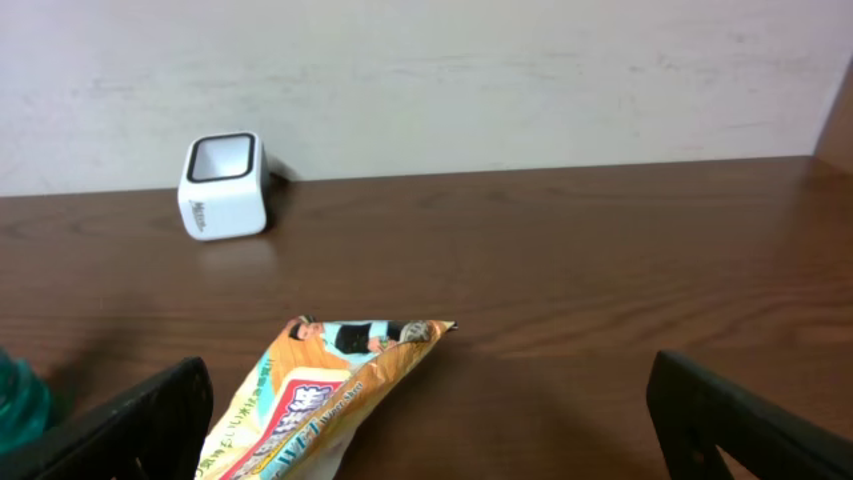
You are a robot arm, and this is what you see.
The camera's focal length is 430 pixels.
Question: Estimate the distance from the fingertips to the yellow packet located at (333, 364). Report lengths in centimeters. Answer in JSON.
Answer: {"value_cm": 17.2}

